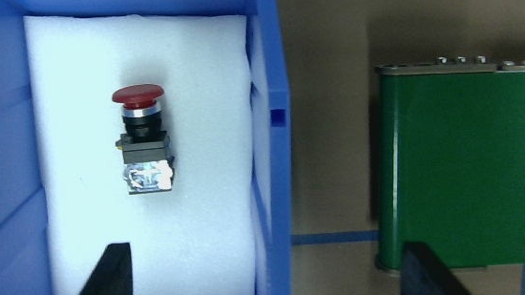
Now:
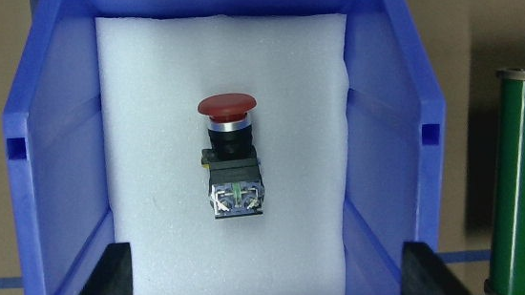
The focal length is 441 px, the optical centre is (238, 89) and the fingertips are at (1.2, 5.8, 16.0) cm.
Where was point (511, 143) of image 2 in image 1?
[389, 131]
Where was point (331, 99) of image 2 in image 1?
[236, 91]
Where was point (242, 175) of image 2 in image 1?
[151, 156]
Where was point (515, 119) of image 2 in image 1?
[391, 110]
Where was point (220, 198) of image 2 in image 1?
[133, 176]
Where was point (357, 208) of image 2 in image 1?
[259, 187]
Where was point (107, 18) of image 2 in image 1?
[33, 17]
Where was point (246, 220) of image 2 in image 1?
[161, 196]
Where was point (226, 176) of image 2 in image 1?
[137, 156]
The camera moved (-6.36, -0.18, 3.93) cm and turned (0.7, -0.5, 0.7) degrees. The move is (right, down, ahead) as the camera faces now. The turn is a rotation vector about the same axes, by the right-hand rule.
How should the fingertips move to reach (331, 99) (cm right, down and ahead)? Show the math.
Match in image 1: (236, 91)
Lens distortion: small
Without the rotation = (236, 91) rotated by (-0.7, 0.5, -0.7) degrees = (240, 96)
Shift in x = 240 - 331 = -91 px
Pixels from centre = 240 - 238 = 2 px
Depth = (focal length × move right - pixels from centre × move ahead) / shift = (441 × (-6.36) - 2 × 3.93) / (-91) = (-2804.76 - 7.86) / (-91) = -2812.62 / (-91) = 30.9 cm
Right of the camera = (x - centre x) × depth / focal length = (331 - 238) × 30.9 / 441 = 6.5 cm
Down from the camera = (y - centre y) × depth / focal length = (99 - 89) × 30.9 / 441 = 0.7 cm
From the fingertips = (right, down, depth) - fingertips = (6.5, 0.7, 30.9) - (1.2, 5.8, 16.0) = (5.3, -5.1, 14.9) cm
Between the fingers? no
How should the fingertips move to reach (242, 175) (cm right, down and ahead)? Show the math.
Match in image 1: (151, 156)
Lens distortion: small
Without the rotation = (151, 156) rotated by (-0.7, 0.5, -0.7) degrees = (156, 162)
Shift in x = 156 - 242 = -86 px
Pixels from centre = 156 - 238 = -82 px
Depth = (focal length × move right - pixels from centre × move ahead) / shift = (441 × (-6.36) - (-82) × 3.93) / (-86) = (-2804.76 - (-322.26)) / (-86) = -2482.5 / (-86) = 28.9 cm
Right of the camera = (x - centre x) × depth / focal length = (242 - 238) × 28.9 / 441 = 0.3 cm
Down from the camera = (y - centre y) × depth / focal length = (175 - 89) × 28.9 / 441 = 5.6 cm
From the fingertips = (right, down, depth) - fingertips = (0.3, 5.6, 28.9) - (1.2, 5.8, 16.0) = (-0.9, -0.2, 12.9) cm
Between the fingers? no
